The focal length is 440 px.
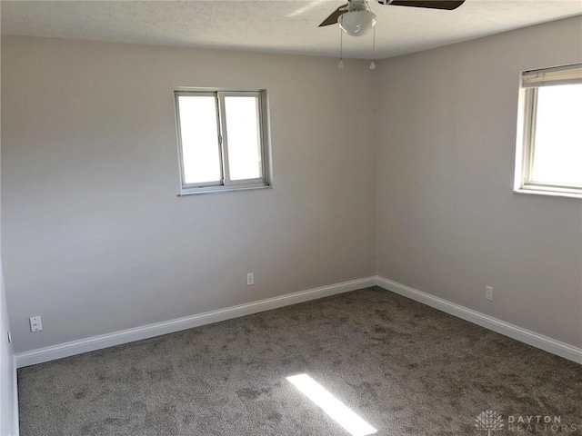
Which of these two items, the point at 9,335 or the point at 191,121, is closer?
the point at 9,335

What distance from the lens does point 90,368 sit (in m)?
3.12

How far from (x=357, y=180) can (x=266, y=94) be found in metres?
1.28

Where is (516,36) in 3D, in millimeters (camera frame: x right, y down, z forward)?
(1589, -1276, 3068)

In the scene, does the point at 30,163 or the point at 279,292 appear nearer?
the point at 30,163

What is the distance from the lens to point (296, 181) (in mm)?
4074

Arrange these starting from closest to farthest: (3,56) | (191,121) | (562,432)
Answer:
(562,432)
(3,56)
(191,121)

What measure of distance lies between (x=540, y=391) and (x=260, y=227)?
2.43 meters

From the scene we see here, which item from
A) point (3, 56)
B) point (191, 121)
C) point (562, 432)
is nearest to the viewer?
point (562, 432)

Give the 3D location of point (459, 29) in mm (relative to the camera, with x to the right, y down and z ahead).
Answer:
(1171, -1310, 3029)

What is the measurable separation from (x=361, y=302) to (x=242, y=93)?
224 cm

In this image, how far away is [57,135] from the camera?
3.09 meters

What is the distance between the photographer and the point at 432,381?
2803 millimetres

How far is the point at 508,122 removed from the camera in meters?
3.21

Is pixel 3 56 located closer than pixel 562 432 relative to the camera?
No

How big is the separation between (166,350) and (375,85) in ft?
10.2

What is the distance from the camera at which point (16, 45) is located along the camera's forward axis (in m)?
2.89

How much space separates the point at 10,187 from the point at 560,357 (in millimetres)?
3981

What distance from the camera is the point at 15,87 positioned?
292cm

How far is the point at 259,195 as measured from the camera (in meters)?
3.93

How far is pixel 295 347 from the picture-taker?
335cm

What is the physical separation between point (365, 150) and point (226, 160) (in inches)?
57.1

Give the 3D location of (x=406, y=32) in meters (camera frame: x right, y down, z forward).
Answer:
(0.82, -1.32, 3.09)
